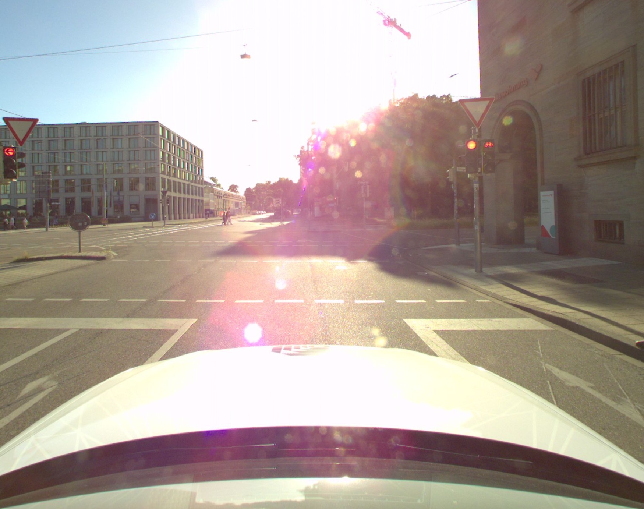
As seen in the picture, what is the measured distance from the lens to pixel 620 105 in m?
8.34

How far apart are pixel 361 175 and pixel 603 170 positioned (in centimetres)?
3442

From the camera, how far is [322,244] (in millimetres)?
16649

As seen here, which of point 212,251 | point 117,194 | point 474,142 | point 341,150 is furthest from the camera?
point 117,194

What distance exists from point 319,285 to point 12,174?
26.7 ft

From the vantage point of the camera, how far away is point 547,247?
10785mm

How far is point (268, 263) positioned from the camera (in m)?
10.8

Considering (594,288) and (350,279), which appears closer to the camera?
(594,288)

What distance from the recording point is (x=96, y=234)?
1028 inches

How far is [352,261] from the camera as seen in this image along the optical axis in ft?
37.2

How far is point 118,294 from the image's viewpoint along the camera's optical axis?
6.63m

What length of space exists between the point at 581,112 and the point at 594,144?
3.14 feet

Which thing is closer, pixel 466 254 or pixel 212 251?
pixel 466 254

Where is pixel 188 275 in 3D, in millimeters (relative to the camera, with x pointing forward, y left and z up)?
(8731, 3329, -503)

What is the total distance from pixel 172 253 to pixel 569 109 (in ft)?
44.0

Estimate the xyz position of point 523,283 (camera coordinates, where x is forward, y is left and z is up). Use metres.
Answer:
(7.53, -3.95, -0.53)

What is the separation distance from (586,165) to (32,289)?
1335 centimetres

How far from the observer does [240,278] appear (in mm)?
8392

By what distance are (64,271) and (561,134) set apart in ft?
46.2

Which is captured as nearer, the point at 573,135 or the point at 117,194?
the point at 573,135

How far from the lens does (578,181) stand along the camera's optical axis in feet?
32.5

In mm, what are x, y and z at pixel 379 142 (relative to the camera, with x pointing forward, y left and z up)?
(43954, -7046, 13822)

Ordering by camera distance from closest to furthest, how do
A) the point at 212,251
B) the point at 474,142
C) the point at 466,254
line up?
1. the point at 474,142
2. the point at 466,254
3. the point at 212,251
